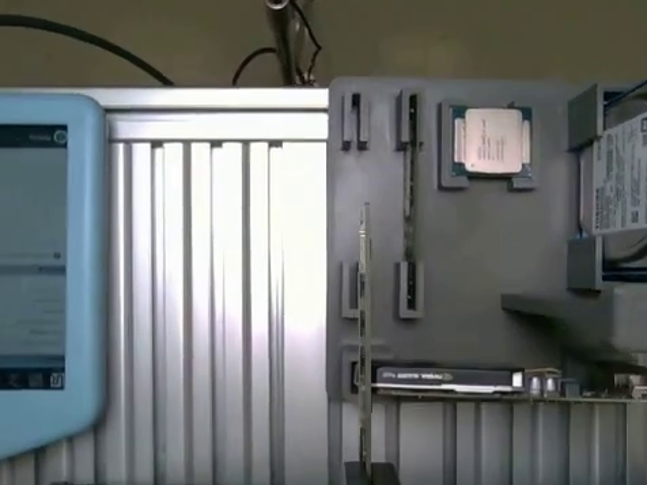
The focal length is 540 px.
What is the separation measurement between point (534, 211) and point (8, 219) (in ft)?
1.112

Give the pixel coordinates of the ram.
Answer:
[364, 338]

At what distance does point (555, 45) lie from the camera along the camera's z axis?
4.143 ft

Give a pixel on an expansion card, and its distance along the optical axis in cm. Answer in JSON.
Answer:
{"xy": [503, 381], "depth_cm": 27.7}

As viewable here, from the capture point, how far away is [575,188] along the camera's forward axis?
0.363m

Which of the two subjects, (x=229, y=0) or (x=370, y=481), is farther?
(x=229, y=0)

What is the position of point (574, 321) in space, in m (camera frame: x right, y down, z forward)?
(0.121, 0.038, 0.254)

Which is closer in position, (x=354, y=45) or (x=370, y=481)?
(x=370, y=481)

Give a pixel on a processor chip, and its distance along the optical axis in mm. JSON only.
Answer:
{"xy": [490, 140], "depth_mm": 351}

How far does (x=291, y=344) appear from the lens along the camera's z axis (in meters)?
0.360

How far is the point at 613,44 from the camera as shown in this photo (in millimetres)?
1267

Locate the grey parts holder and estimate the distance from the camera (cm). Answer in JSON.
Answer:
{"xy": [469, 258], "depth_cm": 35.9}

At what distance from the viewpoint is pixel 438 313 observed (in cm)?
35.5

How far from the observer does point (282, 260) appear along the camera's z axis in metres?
0.365

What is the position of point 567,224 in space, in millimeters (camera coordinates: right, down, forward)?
(165, -12, 361)

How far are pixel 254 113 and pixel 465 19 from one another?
1056 millimetres

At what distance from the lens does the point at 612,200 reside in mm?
317

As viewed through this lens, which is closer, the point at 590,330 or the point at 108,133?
the point at 590,330

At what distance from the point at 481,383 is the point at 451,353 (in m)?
0.076

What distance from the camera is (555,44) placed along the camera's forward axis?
126.3cm

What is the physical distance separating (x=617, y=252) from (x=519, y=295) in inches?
2.38
